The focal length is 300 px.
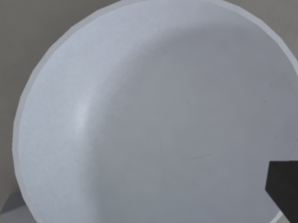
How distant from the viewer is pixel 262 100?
20.2 cm

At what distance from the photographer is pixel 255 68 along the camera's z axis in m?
0.192

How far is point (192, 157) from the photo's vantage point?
0.774 ft

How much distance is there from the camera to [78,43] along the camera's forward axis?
163 mm

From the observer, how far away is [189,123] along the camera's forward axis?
0.756ft

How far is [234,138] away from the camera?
0.223 meters

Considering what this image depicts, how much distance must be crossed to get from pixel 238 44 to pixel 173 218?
128 mm

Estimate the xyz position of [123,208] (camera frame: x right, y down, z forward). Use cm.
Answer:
(-1.9, 7.0, 21.9)

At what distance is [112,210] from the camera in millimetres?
214

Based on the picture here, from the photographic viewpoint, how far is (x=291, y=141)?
19.2 centimetres

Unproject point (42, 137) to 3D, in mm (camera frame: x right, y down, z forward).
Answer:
(-65, 16, 181)
